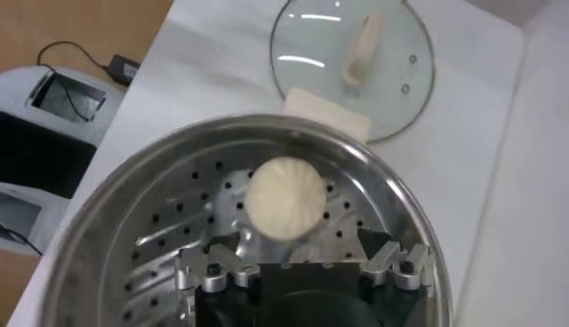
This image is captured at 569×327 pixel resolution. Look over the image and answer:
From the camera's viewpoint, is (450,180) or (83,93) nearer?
(450,180)

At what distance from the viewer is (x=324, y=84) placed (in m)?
0.47

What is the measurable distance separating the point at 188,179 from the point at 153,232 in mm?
58

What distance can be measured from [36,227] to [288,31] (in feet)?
2.96

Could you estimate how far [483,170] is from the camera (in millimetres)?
485

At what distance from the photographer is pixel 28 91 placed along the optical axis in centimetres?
86.5

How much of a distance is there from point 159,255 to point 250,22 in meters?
0.38

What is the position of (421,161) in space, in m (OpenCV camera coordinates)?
(0.219, -0.013, 0.473)

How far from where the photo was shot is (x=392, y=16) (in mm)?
496

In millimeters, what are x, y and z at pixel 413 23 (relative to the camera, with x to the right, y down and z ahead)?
(218, -250, 499)

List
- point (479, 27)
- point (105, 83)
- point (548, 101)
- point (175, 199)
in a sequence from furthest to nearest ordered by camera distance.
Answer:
point (105, 83), point (479, 27), point (548, 101), point (175, 199)

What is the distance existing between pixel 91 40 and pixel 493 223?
1.40m

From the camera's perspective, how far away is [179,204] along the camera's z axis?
0.907ft

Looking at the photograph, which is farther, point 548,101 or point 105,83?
point 105,83

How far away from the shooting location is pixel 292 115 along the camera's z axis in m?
0.25

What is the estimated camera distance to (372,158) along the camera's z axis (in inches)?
9.43

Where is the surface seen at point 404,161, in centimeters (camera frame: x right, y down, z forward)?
(18.8, -1.3, 46.9)

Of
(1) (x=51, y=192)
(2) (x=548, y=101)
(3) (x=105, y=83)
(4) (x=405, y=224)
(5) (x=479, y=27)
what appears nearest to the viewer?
(4) (x=405, y=224)

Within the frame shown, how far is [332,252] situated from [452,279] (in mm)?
284

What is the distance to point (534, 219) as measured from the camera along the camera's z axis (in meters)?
0.39

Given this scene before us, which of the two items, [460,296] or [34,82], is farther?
[34,82]

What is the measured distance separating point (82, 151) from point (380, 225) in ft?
2.94

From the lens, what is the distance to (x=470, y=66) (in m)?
0.51
